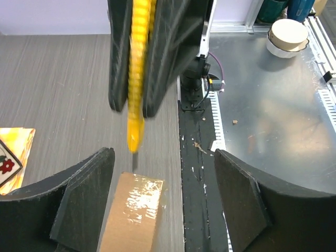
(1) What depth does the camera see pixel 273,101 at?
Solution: about 65.8 cm
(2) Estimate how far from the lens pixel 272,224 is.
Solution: about 6.8 cm
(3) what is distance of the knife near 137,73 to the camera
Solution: about 11.2 cm
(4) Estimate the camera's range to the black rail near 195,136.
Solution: about 60.2 cm
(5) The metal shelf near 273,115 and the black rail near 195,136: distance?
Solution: about 25.5 cm
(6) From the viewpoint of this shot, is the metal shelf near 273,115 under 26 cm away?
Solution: no
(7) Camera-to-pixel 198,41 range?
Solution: about 15.6 cm
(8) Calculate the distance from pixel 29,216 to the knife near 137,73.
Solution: about 8.0 cm
